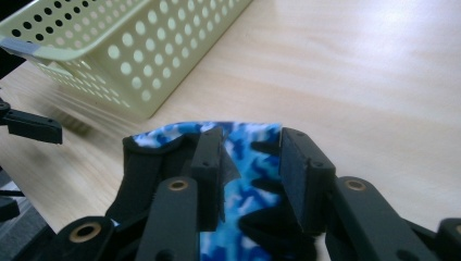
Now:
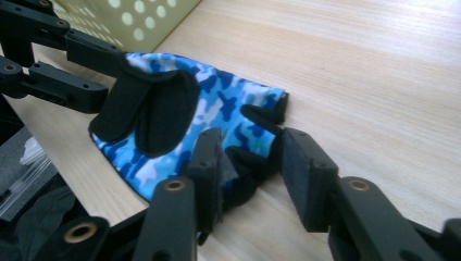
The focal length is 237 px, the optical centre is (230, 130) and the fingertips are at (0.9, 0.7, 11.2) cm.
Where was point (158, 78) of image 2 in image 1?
[167, 148]
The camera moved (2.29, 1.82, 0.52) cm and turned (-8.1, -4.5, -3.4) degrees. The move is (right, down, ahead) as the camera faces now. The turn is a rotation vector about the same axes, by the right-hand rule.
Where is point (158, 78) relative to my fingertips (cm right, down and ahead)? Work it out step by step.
Match in image 1: (167, 148)
Lens distortion: small
With the camera's turn undone = (167, 148) rotated by (8.1, 4.5, 3.4) degrees = (187, 111)
Disparity in y = 111 − 78 = 33 px
Pixels from centre = 111 − 130 = -19 px
Depth = (focal length × move down − pixels from centre × move ahead) ÷ disparity = (237 × 1.82 − (-19) × 0.52) ÷ 33 = (431.34 − (-9.88)) ÷ 33 = 441.22 ÷ 33 = 13.4 cm
Right of the camera = (x − centre x) × depth ÷ focal length = (158 − 230) × 13.4 ÷ 237 = -4.1 cm
Down from the camera = (y − centre y) × depth ÷ focal length = (78 − 130) × 13.4 ÷ 237 = -2.9 cm
From the fingertips = (right, down, depth) − fingertips = (-4.1, -2.9, 13.4) − (0.9, 0.7, 11.2) = (-5.0, -3.6, 2.2) cm
Between the fingers? no
